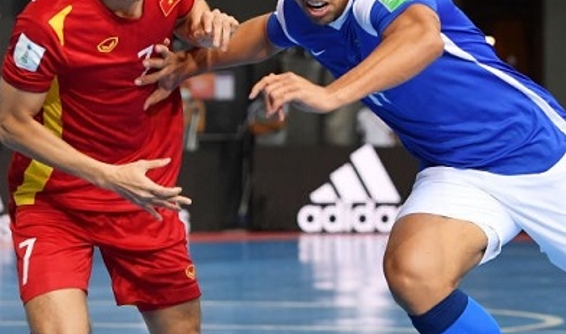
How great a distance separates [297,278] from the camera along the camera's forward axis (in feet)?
89.9

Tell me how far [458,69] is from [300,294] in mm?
14294

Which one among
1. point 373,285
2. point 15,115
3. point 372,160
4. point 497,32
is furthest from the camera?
point 497,32

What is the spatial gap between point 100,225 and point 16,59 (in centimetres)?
80

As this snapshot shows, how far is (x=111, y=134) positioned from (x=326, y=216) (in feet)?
92.0

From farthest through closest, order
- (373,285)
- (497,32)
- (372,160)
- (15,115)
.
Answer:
1. (497,32)
2. (372,160)
3. (373,285)
4. (15,115)

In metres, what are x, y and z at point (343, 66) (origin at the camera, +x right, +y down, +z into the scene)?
(0.19, -0.32, 10.93)

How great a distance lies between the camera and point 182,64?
10846mm

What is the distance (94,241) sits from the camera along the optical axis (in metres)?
11.0

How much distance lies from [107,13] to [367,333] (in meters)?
9.41

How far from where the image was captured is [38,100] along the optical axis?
412 inches

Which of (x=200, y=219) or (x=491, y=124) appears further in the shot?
(x=200, y=219)

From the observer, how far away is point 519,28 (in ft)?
218

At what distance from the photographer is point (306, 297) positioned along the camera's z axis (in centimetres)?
2429

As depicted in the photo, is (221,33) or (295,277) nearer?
(221,33)

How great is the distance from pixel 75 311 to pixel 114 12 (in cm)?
93

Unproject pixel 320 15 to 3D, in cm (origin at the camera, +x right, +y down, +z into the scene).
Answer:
(11, -45, 1018)

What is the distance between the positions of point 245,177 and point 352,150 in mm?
2476

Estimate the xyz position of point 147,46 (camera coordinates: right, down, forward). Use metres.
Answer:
(-0.42, -0.37, 10.74)

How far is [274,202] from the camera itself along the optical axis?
3957 cm

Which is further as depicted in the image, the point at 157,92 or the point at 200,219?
the point at 200,219

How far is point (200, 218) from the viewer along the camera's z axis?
40120 millimetres

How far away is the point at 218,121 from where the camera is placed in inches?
1903
